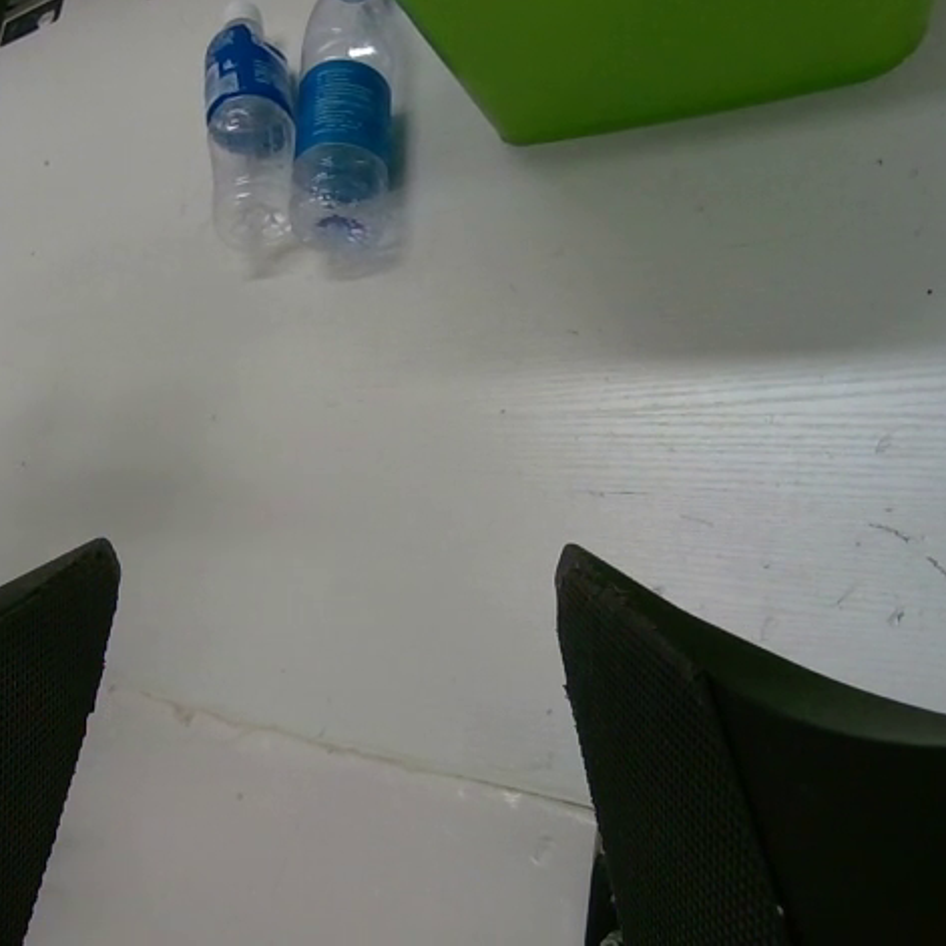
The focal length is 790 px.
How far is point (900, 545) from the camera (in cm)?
33.5
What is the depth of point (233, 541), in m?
0.533
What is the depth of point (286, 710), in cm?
48.0
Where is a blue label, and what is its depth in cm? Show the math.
Location: (342, 107)
Edge pixels: (298, 108), (390, 112)
Apparent size = √((390 - 298)² + (112 - 108)²) = 92 px
Real size ≈ 6.0 cm
Distance = focal length · real size / apparent size = 790 · 6.0 / 92 = 51.5 cm
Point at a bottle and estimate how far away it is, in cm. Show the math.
Location: (352, 51)
Edge pixels: (299, 113), (391, 118)
Apparent size = √((391 - 299)² + (118 - 113)²) = 92 px
Real size ≈ 6.0 cm
Distance = focal length · real size / apparent size = 790 · 6.0 / 92 = 51.5 cm
